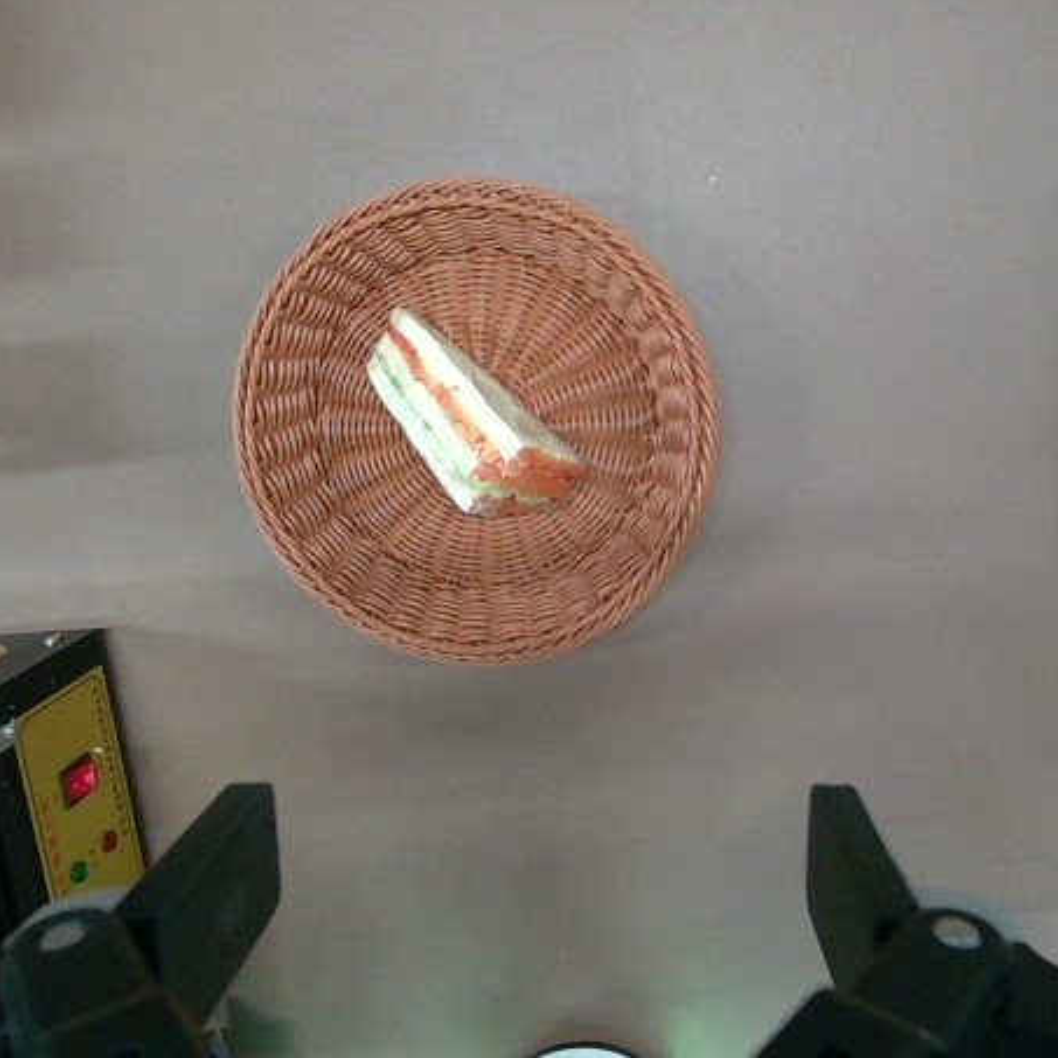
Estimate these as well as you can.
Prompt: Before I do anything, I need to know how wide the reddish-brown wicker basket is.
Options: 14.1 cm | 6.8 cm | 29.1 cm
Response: 29.1 cm

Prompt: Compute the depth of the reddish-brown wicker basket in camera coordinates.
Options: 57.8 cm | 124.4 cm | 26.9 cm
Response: 57.8 cm

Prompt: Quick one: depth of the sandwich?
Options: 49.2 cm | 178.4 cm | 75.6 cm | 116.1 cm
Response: 49.2 cm

